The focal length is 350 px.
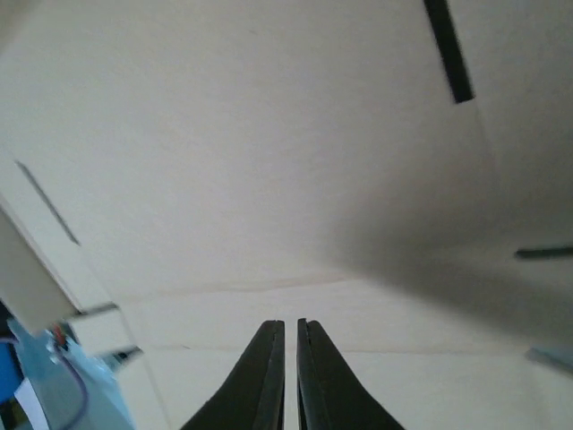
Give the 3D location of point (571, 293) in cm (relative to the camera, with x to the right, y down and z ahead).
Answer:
(7.2, 2.0, 8.7)

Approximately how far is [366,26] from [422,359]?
107 millimetres

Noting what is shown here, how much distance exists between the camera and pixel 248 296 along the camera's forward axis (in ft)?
0.530

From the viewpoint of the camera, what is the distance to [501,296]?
0.318ft

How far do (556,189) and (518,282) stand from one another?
0.027 meters

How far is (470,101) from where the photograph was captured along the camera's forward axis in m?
0.086

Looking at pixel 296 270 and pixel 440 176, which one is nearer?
pixel 440 176

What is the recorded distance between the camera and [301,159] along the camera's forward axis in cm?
12.0

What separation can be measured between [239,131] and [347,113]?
43 millimetres

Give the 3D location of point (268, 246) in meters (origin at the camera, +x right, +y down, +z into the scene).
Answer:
(-0.007, 0.013, 0.143)

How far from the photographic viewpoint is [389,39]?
92 mm

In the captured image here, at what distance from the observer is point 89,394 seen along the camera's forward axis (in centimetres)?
40.1

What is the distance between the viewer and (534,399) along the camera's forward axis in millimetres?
100

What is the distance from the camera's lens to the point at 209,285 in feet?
0.578

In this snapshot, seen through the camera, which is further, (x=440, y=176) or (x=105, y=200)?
(x=105, y=200)

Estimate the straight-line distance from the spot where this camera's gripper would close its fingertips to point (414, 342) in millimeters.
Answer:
49

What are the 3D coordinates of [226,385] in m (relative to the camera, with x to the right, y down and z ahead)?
(-0.010, 0.030, 0.061)

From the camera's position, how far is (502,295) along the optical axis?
0.317ft

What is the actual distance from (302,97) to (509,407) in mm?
115

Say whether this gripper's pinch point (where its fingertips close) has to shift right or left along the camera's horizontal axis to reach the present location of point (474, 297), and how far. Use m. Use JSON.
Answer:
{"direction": "right", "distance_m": 0.054}

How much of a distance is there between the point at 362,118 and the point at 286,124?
0.088 feet

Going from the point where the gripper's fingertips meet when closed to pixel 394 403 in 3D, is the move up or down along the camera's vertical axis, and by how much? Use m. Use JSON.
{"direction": "down", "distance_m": 0.037}

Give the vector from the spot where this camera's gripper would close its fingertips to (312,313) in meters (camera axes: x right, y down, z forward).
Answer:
(0.010, 0.005, 0.046)

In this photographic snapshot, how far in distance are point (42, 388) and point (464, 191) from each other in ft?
2.500

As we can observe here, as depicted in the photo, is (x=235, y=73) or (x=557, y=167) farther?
(x=235, y=73)

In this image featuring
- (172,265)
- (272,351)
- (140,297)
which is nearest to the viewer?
(272,351)

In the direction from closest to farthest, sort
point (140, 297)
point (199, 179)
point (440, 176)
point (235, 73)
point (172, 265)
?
point (440, 176) → point (235, 73) → point (199, 179) → point (172, 265) → point (140, 297)
